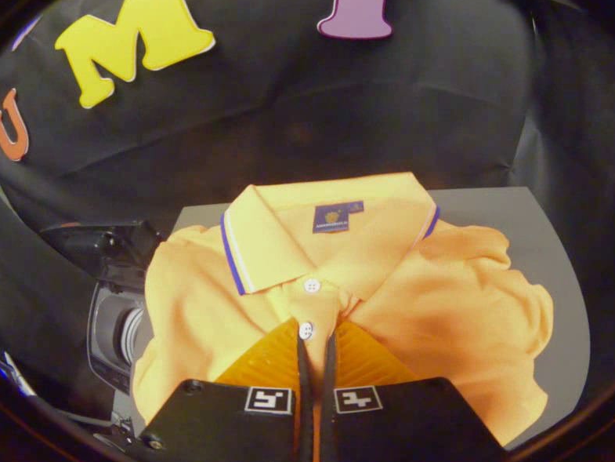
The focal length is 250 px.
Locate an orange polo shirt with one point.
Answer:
(422, 301)

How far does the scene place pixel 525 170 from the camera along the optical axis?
42.4 centimetres

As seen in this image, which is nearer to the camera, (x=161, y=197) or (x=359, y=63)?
(x=359, y=63)

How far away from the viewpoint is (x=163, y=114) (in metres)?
0.420

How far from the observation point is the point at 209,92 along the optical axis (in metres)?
0.400

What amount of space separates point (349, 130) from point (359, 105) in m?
0.075

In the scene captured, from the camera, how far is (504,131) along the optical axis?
44.3 cm

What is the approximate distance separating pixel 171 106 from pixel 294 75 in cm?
26.4

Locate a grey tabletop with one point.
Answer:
[516,216]

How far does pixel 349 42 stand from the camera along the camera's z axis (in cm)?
32.5

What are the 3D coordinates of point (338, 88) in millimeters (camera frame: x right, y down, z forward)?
(59, -321, 419)

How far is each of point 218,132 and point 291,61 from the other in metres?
0.238

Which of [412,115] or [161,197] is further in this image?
[161,197]

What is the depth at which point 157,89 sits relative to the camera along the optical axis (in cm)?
36.1

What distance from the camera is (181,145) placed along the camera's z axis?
19.90 inches

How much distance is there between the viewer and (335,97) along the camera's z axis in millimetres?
441

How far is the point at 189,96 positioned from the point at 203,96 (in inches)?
1.16

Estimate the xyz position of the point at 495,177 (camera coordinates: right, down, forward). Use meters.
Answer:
(0.546, -0.171, 0.569)

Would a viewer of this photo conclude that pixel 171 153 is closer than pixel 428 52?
No
